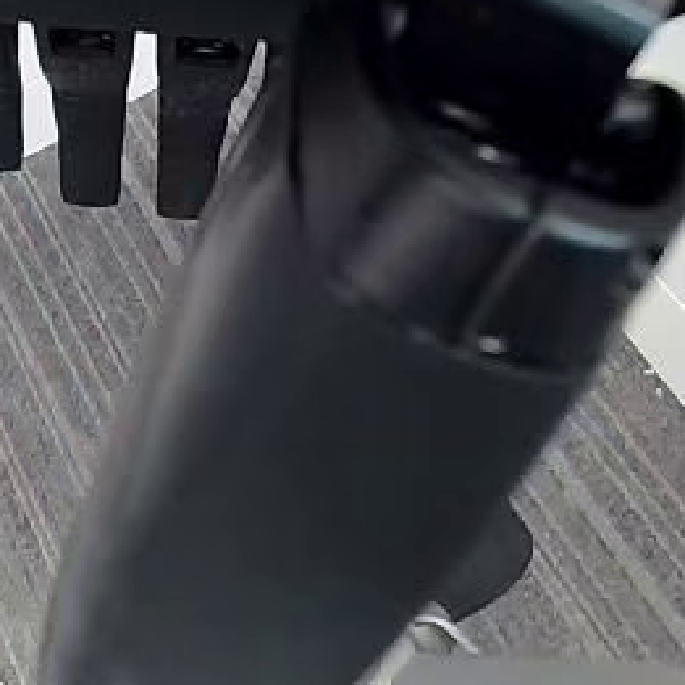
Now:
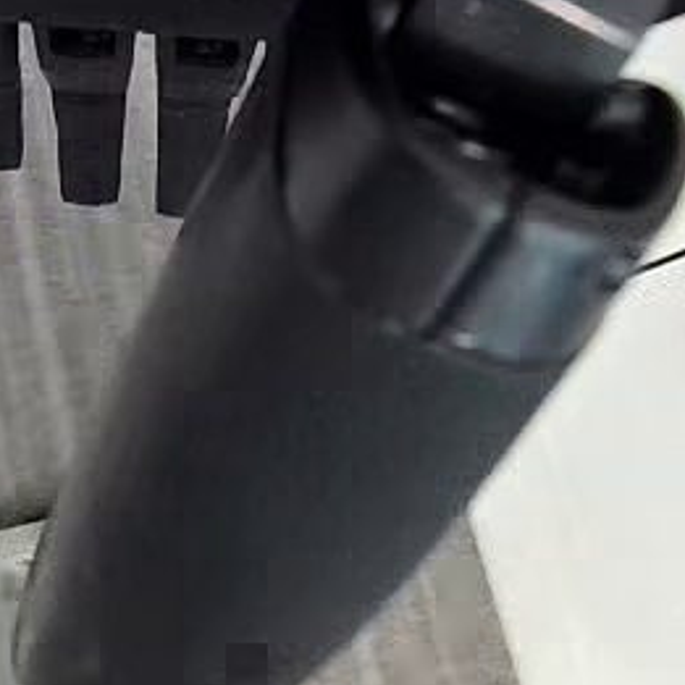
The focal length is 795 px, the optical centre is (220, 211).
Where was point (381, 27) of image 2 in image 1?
on the gripper
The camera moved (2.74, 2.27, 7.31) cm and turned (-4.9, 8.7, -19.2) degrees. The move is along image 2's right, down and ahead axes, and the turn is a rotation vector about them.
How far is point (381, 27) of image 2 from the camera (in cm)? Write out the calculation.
In image 1: it moves with the camera, so can't triangulate
Depth ≈ 5.4 cm
